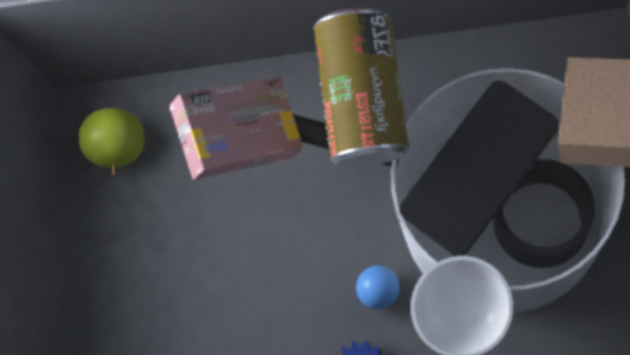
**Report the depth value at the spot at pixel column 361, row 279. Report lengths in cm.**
92.3 centimetres.

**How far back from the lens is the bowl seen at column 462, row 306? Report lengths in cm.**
82.1 centimetres.

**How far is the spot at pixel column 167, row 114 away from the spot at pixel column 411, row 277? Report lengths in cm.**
29.9 centimetres.

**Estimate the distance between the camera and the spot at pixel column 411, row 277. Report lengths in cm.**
95.0 centimetres.

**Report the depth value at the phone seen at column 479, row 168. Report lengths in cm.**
83.6 centimetres.

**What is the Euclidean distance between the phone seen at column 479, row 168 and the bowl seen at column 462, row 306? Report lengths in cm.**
11.6 centimetres.

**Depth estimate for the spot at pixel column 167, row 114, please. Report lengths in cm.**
104.0 centimetres.

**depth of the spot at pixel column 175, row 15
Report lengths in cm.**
94.6 centimetres.

